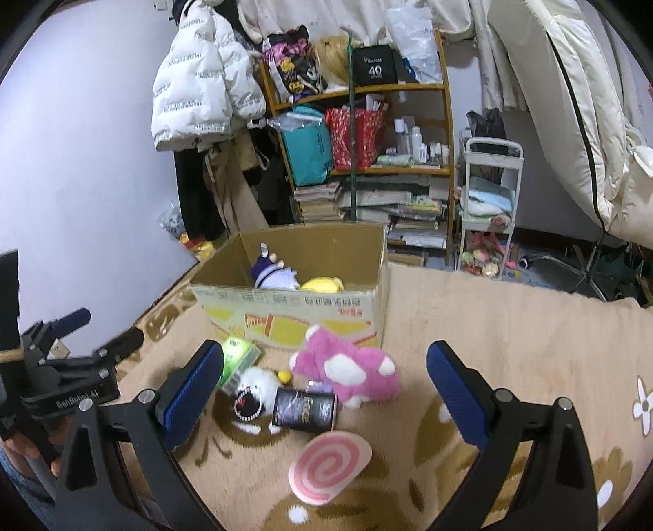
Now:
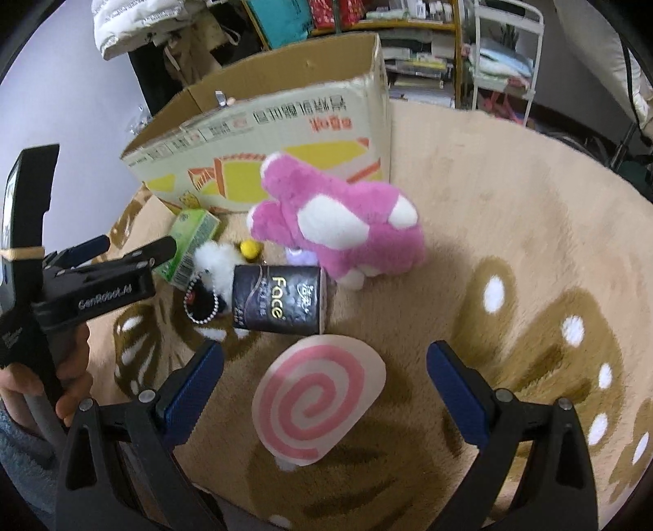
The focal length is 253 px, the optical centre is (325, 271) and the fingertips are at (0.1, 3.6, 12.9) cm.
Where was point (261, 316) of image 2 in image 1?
[294, 420]
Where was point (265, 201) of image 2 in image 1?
[304, 351]
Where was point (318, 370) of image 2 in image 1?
[333, 448]
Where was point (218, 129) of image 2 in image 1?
[279, 299]
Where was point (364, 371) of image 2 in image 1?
[359, 450]
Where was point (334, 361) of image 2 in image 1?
[342, 444]
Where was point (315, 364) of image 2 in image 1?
[331, 445]
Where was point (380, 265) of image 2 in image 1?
[371, 396]
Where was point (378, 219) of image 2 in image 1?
[372, 370]
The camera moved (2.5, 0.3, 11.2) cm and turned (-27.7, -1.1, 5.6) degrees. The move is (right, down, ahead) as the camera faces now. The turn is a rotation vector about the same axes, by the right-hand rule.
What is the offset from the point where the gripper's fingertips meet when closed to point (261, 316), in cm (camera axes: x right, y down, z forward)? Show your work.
Match in image 1: (294, 420)
Lens distortion: large, but it mostly cancels out here
With the camera's turn undone = (294, 420) rotated by (27.7, 1.1, -5.6) degrees = (310, 285)
Parallax in x = 310 - 261 = 49 px
Pixels from centre = 310 - 325 = -15 px
Depth = (focal length * move right - pixels from centre * move ahead) / parallax = (253 * 2.5 - (-15) * 11.2) / 49 = (632.5 - (-168)) / 49 = 800.5 / 49 = 16.3 cm
Right of the camera ≈ -4.3 cm
Down from the camera ≈ 3.0 cm
Offset = (right, down, depth) - fingertips = (-4.3, 3.0, 16.3) - (0.1, 3.6, 12.9) = (-4.4, -0.6, 3.4) cm
Between the fingers? no
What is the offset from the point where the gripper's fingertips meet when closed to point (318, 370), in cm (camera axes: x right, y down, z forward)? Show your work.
Match in image 1: (333, 448)
Lens distortion: too large to triangulate
Depth by eye ≈ 11.6 cm
Right of the camera ≈ -0.3 cm
Down from the camera ≈ 4.8 cm
Offset = (right, down, depth) - fingertips = (-0.3, 4.8, 11.6) - (0.1, 3.6, 12.9) = (-0.4, 1.2, -1.3) cm
Between the fingers? yes
